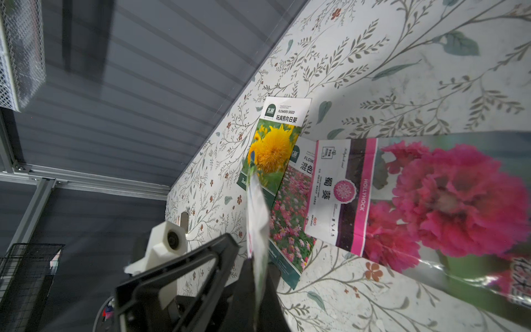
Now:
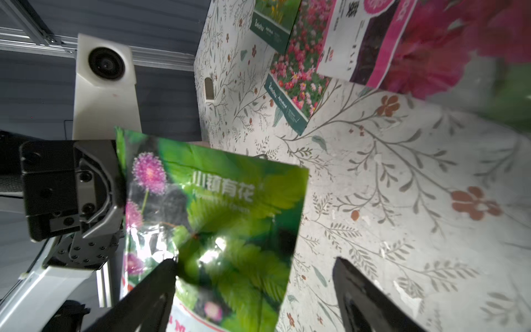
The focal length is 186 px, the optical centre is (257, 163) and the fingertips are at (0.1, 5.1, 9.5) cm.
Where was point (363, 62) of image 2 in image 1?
[343, 232]
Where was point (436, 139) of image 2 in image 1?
[423, 308]
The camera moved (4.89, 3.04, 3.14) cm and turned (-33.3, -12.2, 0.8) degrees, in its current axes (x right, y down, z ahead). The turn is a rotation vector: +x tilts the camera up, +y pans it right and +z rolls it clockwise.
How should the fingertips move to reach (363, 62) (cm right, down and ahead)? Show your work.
Same point in image 1: (343, 232)
Lens distortion: small, but non-square pixels can throw off triangulation
Depth by eye ≈ 15.5 cm
Right of the camera ≈ 8.9 cm
Down from the camera ≈ -7.8 cm
From the fingertips = (right, down, depth) − fingertips = (8.9, -7.8, 15.5) − (0.1, 5.1, 9.5) = (8.8, -12.9, 6.0) cm
Would closing now pinch that exact spot? no
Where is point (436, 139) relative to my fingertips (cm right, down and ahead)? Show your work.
Same point in image 1: (423, 308)
Lens distortion: small, but non-square pixels can throw off triangulation
Depth by eye ≈ 11.9 cm
Right of the camera = (x − centre x) × depth ÷ focal length = (436 − 257) × 11.9 ÷ 186 = 11.5 cm
Down from the camera = (y − centre y) × depth ÷ focal length = (139 − 163) × 11.9 ÷ 186 = -1.5 cm
From the fingertips = (right, down, depth) − fingertips = (11.5, -1.5, 11.9) − (0.1, 5.1, 9.5) = (11.4, -6.6, 2.4) cm
Would closing now pinch that exact spot? no
